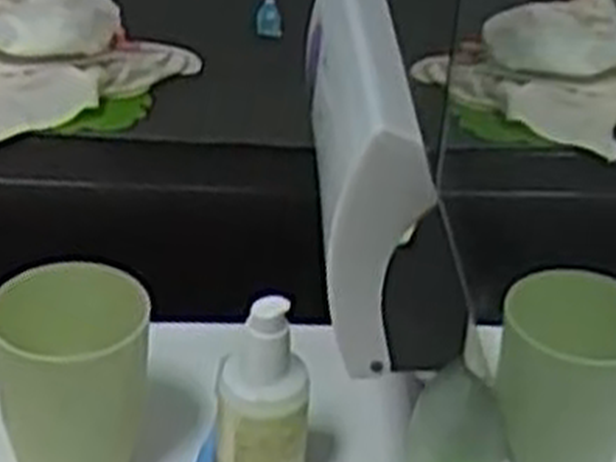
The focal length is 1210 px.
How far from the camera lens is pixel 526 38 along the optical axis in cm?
83.7

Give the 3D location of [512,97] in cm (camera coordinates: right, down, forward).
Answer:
(14.5, -9.5, 84.7)

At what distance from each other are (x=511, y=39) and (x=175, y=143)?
0.826 ft

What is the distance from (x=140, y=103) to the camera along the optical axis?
0.830 m

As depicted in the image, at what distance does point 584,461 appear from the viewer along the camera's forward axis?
0.644 metres

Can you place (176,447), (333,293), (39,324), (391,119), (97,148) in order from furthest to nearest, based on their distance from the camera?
(97,148), (176,447), (39,324), (333,293), (391,119)

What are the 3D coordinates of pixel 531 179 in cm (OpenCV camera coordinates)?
(15.4, -3.5, 82.5)

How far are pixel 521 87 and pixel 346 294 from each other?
0.366 m

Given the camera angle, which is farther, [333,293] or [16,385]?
[16,385]

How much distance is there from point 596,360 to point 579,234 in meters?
0.269

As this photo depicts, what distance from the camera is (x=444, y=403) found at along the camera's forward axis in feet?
1.704

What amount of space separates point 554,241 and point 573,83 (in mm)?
115

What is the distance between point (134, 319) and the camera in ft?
1.951

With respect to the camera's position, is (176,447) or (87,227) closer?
(176,447)

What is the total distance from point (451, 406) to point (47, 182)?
0.387 m

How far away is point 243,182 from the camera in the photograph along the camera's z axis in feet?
2.591

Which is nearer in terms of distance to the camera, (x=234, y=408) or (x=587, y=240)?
(x=234, y=408)

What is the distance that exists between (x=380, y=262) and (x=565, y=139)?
1.120 ft

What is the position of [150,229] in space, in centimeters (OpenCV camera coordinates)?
(-10.6, -0.1, 81.8)

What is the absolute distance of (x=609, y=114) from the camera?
836 millimetres

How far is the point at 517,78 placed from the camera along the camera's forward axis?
33.45 inches

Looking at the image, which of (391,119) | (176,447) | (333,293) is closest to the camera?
(391,119)

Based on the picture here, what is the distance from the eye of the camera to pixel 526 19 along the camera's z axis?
848 mm
